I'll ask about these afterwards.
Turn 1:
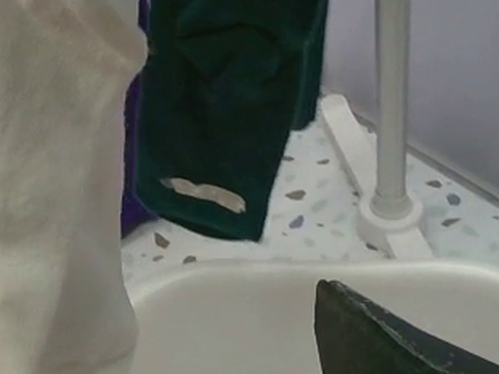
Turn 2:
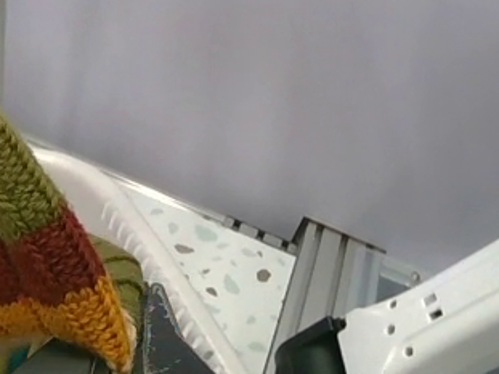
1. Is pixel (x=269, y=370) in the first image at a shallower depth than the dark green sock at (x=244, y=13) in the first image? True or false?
False
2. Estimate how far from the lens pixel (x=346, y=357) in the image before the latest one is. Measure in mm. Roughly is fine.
128 mm
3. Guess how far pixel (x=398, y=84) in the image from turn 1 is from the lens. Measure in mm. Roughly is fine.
486 mm
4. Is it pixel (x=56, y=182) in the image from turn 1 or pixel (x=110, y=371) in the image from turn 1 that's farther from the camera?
Pixel (x=110, y=371) in the image from turn 1
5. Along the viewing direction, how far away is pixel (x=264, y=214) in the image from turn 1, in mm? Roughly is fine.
355 mm
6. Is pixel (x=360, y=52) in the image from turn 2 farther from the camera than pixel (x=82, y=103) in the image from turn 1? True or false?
True
